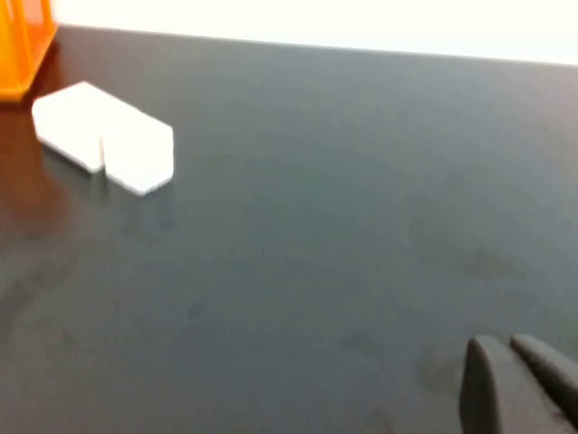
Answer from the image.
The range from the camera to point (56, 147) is 0.358 meters.
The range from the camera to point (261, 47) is 0.513 meters.
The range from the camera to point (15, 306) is 0.261 meters.
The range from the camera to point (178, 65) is 0.466 meters.
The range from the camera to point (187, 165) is 0.363 meters.
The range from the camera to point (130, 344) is 0.252 meters.
